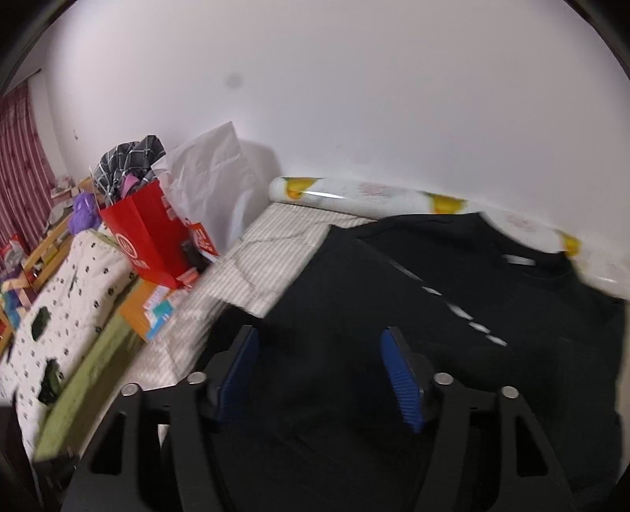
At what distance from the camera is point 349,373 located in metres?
0.208

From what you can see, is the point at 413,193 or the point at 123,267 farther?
the point at 123,267

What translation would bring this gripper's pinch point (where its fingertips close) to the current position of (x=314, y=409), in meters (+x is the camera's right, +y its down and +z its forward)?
(-0.003, 0.088, 0.060)

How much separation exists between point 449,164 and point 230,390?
0.379m

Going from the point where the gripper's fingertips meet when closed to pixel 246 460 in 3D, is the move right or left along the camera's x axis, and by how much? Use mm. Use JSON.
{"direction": "left", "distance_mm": 63}

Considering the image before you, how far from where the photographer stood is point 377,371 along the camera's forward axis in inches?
8.05

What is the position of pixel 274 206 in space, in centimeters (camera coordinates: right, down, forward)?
(-7.9, -11.5, 43.5)

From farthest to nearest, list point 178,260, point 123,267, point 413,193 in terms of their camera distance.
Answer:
point 123,267
point 178,260
point 413,193

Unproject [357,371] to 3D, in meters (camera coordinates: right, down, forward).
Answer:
(0.037, 0.095, 0.209)

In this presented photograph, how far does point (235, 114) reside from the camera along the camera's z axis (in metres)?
0.386

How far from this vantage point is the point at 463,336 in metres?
0.209

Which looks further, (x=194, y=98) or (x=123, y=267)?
(x=123, y=267)

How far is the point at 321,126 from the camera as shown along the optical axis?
349 millimetres

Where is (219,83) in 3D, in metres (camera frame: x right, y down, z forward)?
(-0.189, -0.360, 0.339)

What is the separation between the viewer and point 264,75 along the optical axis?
30.7 cm

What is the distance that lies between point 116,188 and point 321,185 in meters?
0.501

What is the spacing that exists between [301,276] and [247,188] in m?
0.247

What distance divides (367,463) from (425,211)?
33.0 cm

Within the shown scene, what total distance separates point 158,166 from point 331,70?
351 millimetres

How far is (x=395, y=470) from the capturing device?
0.440ft

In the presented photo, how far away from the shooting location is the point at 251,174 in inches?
17.09

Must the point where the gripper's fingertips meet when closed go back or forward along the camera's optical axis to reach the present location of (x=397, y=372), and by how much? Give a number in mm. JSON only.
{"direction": "back", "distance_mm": 36}

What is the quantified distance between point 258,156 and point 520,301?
1.661ft

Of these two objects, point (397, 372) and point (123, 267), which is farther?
point (123, 267)

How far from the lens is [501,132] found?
0.220 metres

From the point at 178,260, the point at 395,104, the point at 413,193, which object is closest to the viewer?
the point at 395,104

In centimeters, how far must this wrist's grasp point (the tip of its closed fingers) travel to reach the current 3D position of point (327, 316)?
12.5
